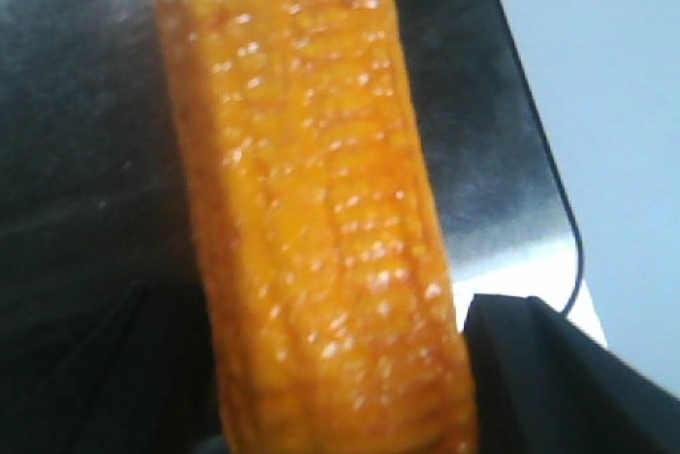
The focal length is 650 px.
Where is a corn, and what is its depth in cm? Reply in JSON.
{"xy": [345, 369], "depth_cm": 8.9}
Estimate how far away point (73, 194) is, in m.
0.131
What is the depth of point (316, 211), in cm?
9.6
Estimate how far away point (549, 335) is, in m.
0.097
